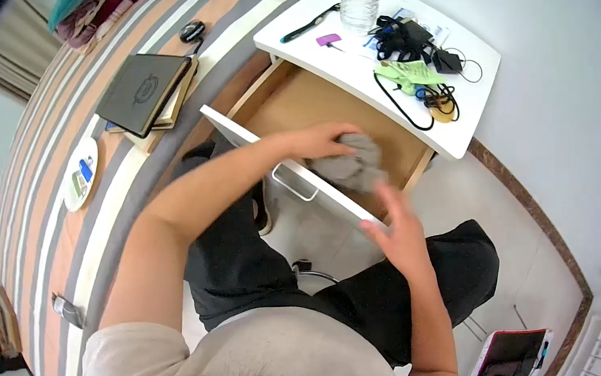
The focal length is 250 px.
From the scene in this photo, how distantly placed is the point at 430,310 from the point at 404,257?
0.322 feet

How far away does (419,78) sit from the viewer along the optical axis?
14.31 inches

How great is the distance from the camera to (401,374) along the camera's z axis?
0.337m

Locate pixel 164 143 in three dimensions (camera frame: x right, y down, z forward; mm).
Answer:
(-297, -103, 472)

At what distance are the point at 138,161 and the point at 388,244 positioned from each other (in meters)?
0.529

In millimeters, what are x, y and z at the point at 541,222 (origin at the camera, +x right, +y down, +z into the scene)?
(1089, 116, 697)

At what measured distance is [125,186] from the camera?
1.510 ft

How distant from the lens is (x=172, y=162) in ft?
1.633

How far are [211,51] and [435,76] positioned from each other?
1.610 ft

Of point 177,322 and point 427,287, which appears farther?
point 427,287

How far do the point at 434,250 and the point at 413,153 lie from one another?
0.228 metres

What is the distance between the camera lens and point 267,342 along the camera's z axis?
0.211 metres

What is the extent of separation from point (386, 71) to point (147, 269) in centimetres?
46.7

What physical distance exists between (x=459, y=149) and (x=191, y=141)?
550 mm

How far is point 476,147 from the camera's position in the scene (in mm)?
783

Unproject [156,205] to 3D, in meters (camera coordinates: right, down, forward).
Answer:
(-0.177, 0.017, 0.263)

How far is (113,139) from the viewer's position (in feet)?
1.622

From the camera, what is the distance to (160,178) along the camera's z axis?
1.592 ft

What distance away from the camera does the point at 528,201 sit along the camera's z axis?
69.9cm

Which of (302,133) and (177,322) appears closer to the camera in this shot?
(177,322)
